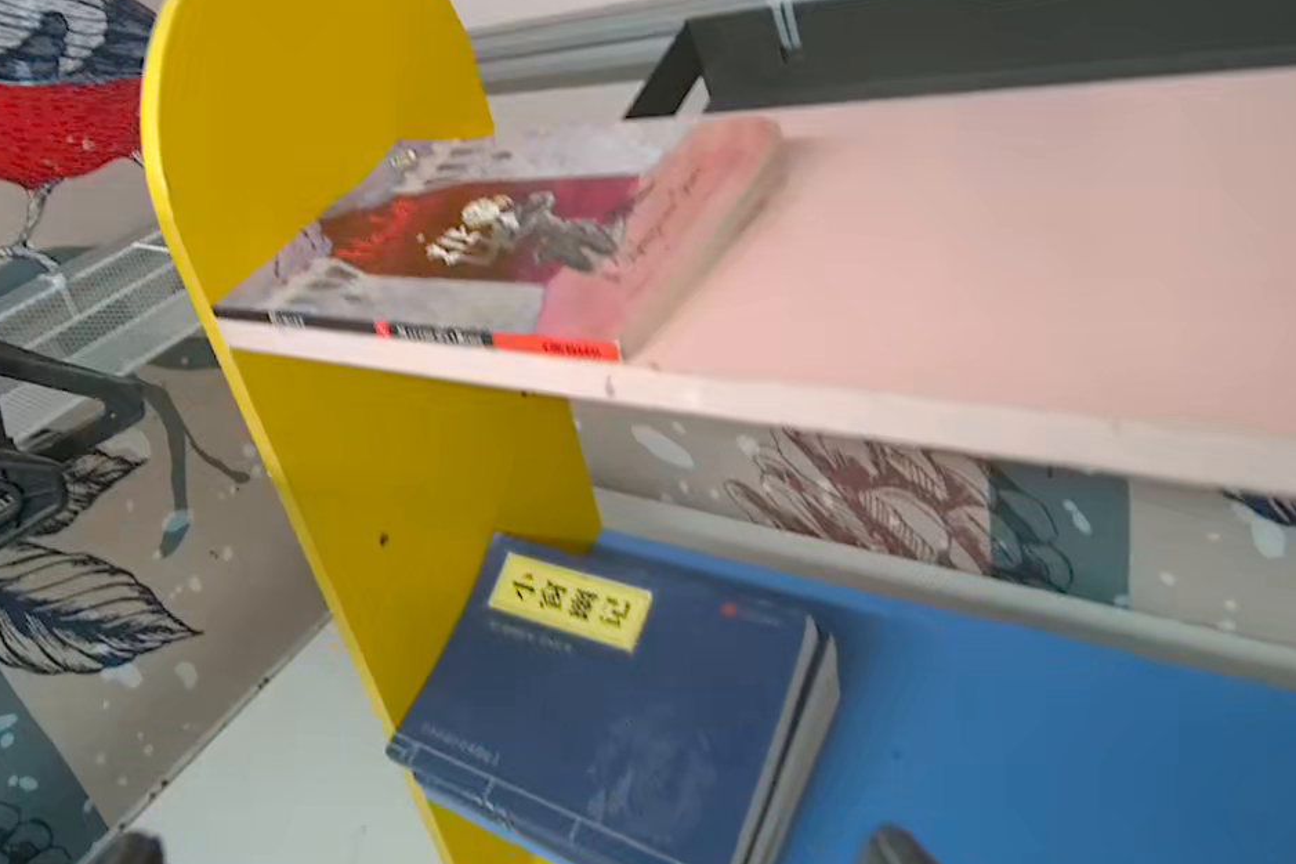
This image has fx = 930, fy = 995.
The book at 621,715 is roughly 19 centimetres across.
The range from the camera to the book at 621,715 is 44 centimetres.
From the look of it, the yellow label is 50 centimetres from the camera.
